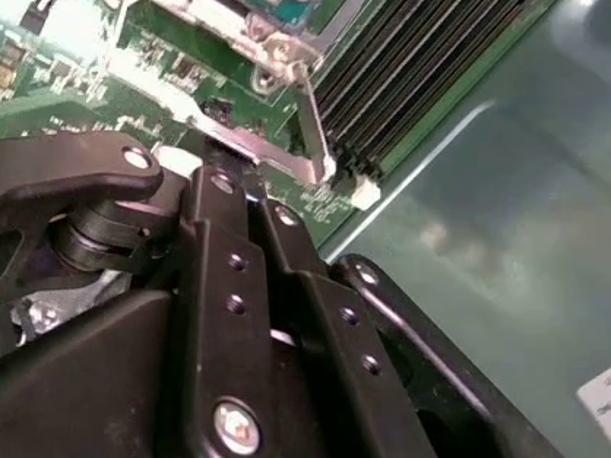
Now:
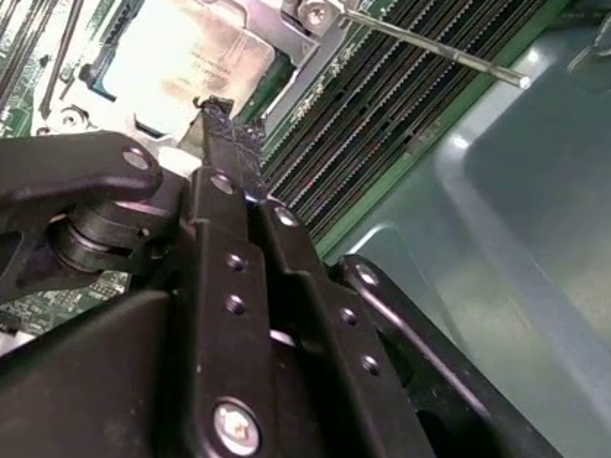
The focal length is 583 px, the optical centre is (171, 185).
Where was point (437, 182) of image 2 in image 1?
[554, 49]
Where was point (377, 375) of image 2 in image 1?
on the gripper
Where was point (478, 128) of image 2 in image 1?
out of view
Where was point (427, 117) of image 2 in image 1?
out of view
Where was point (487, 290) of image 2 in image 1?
out of view
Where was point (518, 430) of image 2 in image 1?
on the gripper
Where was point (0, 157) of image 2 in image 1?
on the gripper
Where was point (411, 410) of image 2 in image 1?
on the gripper
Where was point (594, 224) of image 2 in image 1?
out of view
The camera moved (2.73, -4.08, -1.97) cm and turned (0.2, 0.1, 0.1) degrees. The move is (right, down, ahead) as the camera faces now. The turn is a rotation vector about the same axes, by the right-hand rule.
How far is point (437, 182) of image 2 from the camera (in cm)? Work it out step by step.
In image 1: (554, 49)
Lens distortion: small
Without the rotation = (554, 49) rotated by (-0.2, -0.1, -0.1) degrees = (552, 51)
Parallax in y = 51 - 182 = -131 px
Pixels from centre = 51 - 185 = -134 px
Depth = (focal length * move down - pixels from centre * move ahead) / parallax = (583 * (-4.08) - (-134) * (-1.97)) / (-131) = (-2378.64 - 263.98) / (-131) = -2642.62 / (-131) = 20.2 cm
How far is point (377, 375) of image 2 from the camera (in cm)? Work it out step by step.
In image 1: it moves with the camera, so can't triangulate
Estimated depth: about 8.3 cm
